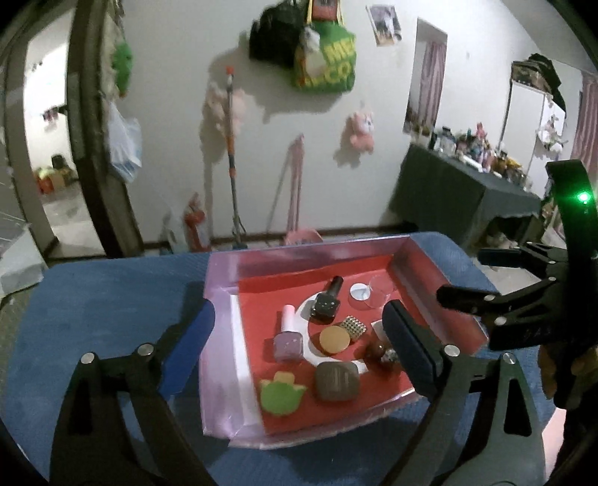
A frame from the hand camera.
### Please tell me whether pixel (238,271) or pixel (166,156) is farther from the camera. Answer in a sentence.
Of pixel (238,271) and pixel (166,156), the more distant from the viewpoint is pixel (166,156).

### Please tell me whether pixel (338,89) or pixel (212,152) is farther from the camera. Answer in a sentence.
Of pixel (338,89) and pixel (212,152), the more distant from the viewpoint is pixel (212,152).

### What depth would a depth sensor at the camera report for pixel (173,199)? Give it in millimeters. Answer in a sentence.
Pixel (173,199) sits 1260 mm from the camera.

### distance from camera to pixel (173,192)? Give it in millimeters. Answer in a sentence.
Pixel (173,192) is at a depth of 1233 mm.

### How far would I have to move to get from pixel (173,192) to pixel (238,271) in a straight line? Give it in millimeters. Answer in a sentence.
Measured in 3D, the distance from pixel (173,192) to pixel (238,271) is 1176 mm.

### Measure how far pixel (364,97) and pixel (338,89) are from each other. Give it in millimeters. Answer in a sentence.
The distance separating pixel (364,97) and pixel (338,89) is roughly 250 mm.

### Say the depth of pixel (364,97). Give it in millimeters. Answer in a sentence.
From where the picture was taken, pixel (364,97) is about 1131 mm away.

